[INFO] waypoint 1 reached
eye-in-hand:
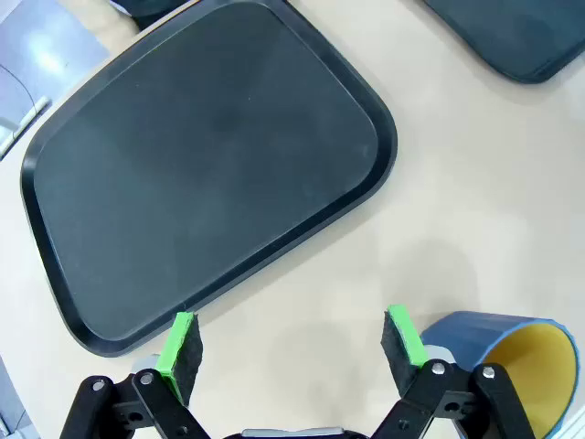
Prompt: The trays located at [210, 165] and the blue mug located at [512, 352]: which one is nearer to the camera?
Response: The blue mug

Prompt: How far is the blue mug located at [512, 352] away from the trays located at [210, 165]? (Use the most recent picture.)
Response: Around 270 millimetres

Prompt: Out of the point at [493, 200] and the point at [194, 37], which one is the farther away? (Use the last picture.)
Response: The point at [194, 37]

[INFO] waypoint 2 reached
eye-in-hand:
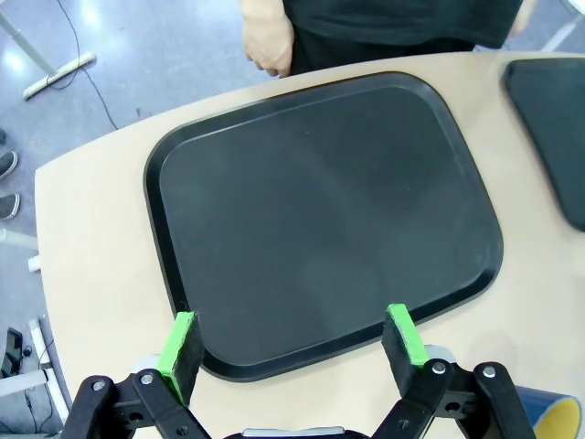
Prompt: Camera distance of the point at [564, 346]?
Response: Around 297 millimetres

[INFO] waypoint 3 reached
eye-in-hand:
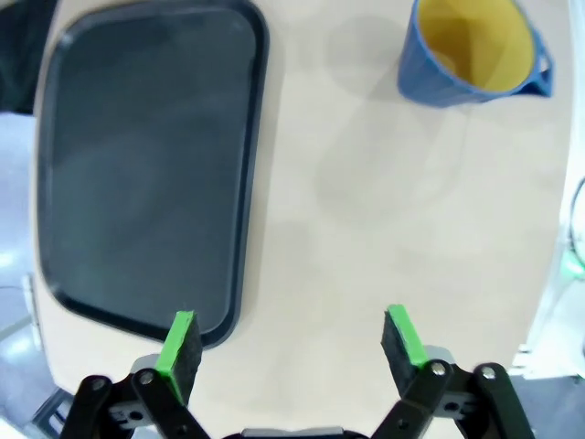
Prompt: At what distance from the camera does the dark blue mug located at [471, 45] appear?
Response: Around 196 millimetres

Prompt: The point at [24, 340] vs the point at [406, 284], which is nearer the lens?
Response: The point at [406, 284]

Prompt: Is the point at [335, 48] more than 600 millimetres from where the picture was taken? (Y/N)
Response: N

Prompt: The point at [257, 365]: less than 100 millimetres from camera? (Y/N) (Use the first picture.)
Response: N

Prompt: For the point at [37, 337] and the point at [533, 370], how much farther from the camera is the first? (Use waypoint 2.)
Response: Around 781 millimetres

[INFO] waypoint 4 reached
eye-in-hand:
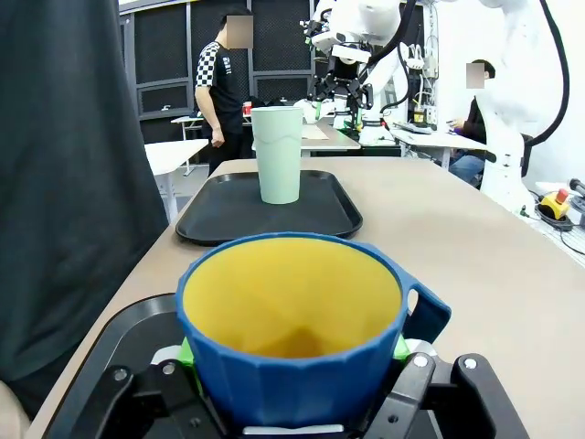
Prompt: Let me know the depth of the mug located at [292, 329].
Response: Around 147 millimetres

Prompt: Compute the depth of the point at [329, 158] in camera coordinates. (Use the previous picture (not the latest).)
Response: Around 272 millimetres

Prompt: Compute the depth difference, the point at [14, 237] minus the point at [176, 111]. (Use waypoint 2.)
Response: Around 467 millimetres

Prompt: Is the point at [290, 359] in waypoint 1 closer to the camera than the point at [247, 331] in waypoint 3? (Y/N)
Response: Y

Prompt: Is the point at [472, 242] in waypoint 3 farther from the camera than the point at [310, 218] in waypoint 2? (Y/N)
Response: N

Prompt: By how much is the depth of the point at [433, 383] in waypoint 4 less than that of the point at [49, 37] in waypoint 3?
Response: 192 millimetres

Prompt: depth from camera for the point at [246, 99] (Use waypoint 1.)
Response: Around 270 millimetres

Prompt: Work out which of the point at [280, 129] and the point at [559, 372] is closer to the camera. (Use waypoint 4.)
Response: The point at [559, 372]

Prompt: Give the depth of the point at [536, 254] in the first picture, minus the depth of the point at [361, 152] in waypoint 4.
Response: -1571 millimetres

